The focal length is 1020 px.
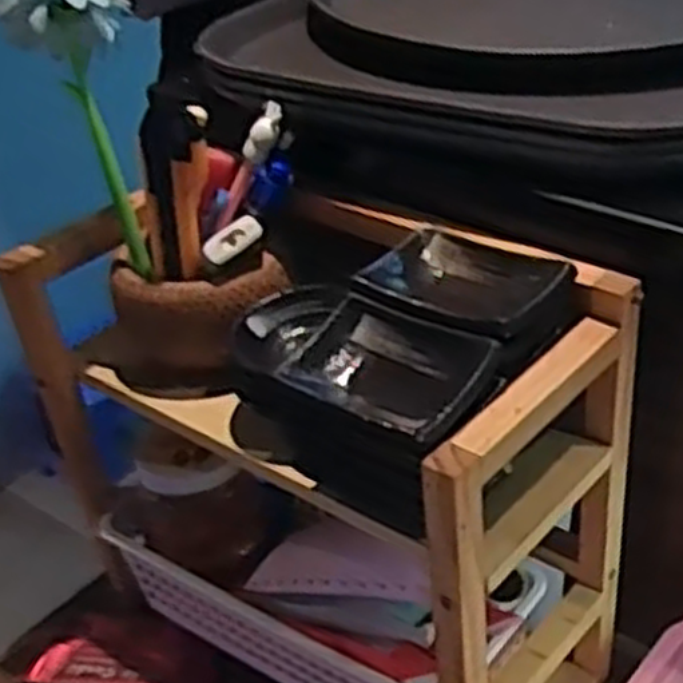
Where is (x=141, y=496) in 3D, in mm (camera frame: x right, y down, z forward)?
(-133, 105, 699)

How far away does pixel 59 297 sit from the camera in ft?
2.129

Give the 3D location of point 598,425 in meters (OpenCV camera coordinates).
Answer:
(0.141, 0.047, 0.551)

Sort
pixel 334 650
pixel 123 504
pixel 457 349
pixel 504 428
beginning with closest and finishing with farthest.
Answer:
pixel 504 428 → pixel 457 349 → pixel 334 650 → pixel 123 504

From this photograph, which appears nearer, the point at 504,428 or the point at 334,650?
the point at 504,428

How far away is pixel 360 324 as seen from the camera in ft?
1.695

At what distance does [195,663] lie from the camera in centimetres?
72.3

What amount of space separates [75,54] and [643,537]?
1.517 feet

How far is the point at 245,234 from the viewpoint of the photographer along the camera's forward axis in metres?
0.615

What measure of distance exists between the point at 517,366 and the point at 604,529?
0.549 ft

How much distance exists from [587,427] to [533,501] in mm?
60

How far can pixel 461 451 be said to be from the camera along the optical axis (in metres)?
0.441

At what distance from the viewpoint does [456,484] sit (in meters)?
0.432

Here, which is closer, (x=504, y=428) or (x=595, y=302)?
(x=504, y=428)

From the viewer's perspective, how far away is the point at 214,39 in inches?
26.96

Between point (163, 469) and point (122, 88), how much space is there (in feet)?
1.177

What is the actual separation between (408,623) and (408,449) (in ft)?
0.548

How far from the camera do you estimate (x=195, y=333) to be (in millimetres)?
620

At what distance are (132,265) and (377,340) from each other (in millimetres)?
198

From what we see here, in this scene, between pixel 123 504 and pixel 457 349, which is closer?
pixel 457 349

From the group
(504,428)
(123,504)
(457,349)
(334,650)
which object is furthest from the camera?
(123,504)

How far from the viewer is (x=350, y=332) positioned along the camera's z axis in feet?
1.690

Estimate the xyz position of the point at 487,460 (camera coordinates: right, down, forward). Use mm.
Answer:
(64, 53, 444)
